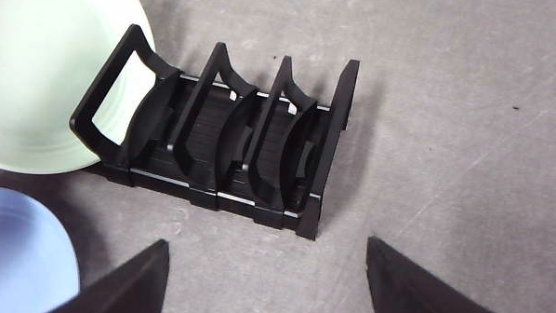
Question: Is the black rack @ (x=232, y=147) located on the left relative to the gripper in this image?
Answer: yes

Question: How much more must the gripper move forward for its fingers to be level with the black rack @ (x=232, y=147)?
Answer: 22.7 cm

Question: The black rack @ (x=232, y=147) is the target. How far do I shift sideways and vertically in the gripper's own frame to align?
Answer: left by 2.8 cm / down by 5.3 cm

